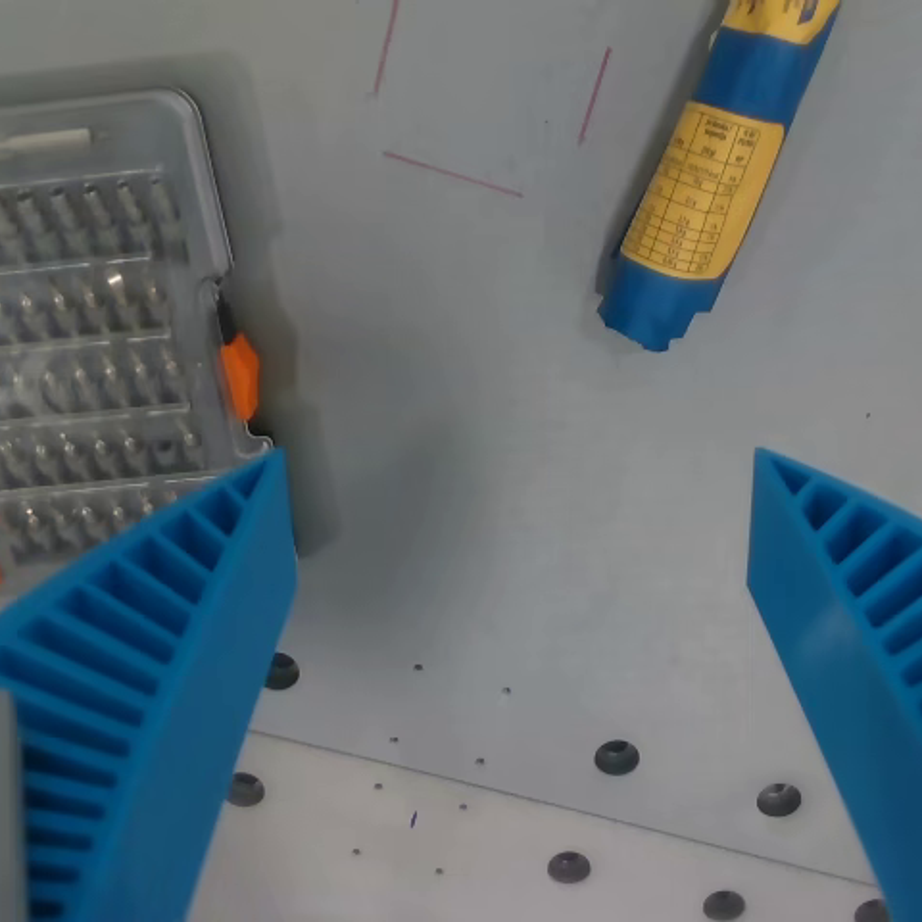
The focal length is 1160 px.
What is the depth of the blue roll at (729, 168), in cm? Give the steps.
True span ≈ 3.2 cm
Edges: (670, 142), (768, 185)
Span in pixels = √((768 - 670)² + (185 - 142)²) = 107 px
Distance from the camera = focal length · true span / span in pixels = 1160 · 3.2 / 107 = 34.7 cm
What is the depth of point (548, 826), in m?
0.48
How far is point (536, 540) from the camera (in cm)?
42.4
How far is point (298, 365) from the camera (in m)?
0.40
